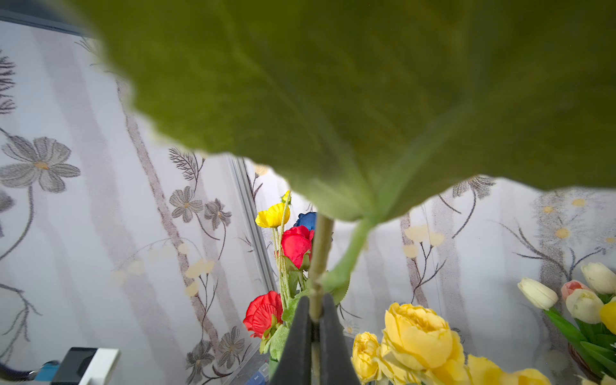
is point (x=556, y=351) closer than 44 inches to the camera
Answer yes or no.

yes

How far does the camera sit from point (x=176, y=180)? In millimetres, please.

Point (x=176, y=180) sits about 654 millimetres away.

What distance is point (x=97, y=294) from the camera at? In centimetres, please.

49.5 centimetres from the camera.

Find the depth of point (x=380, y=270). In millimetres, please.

I'd say 633 millimetres.

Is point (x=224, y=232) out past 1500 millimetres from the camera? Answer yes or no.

no

